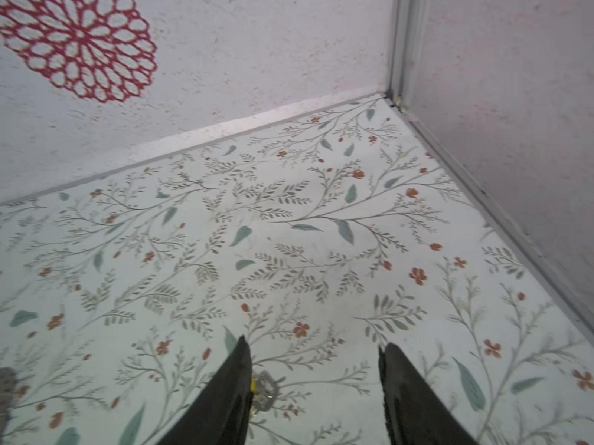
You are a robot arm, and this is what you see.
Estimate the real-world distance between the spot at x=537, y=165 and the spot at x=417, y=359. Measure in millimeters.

Around 241 mm.

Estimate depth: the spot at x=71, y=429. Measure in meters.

Maybe 0.238 m.

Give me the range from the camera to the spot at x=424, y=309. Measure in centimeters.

It's about 22.8 cm away.

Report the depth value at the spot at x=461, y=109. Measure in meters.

It's roughly 0.341 m from the lens.

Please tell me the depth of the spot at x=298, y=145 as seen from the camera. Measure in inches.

Somewhere near 15.6 in.

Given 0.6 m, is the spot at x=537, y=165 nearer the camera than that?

Yep

